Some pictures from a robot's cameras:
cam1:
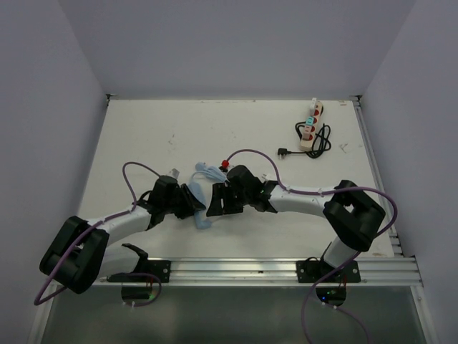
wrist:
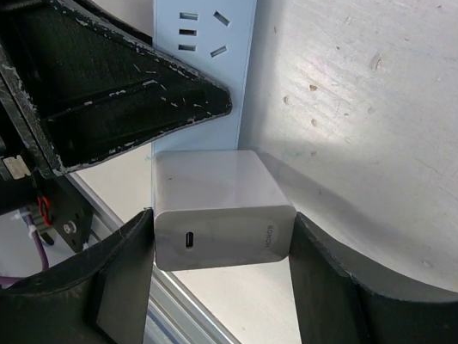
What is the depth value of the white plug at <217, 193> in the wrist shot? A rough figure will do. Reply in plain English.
I'd estimate 14 centimetres.
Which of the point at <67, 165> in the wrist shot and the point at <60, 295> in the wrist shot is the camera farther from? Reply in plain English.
The farther one is the point at <67, 165> in the wrist shot.
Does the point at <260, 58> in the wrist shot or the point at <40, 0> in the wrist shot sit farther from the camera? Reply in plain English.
Looks like the point at <260, 58> in the wrist shot.
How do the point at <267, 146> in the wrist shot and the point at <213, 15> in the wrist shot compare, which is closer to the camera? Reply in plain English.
The point at <213, 15> in the wrist shot, by the look of it.
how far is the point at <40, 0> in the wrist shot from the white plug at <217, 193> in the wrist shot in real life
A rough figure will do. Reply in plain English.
9 centimetres
